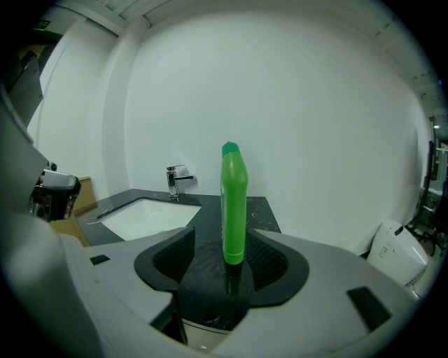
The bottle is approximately 3.7 centimeters in width.
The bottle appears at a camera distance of 15.0 centimeters.
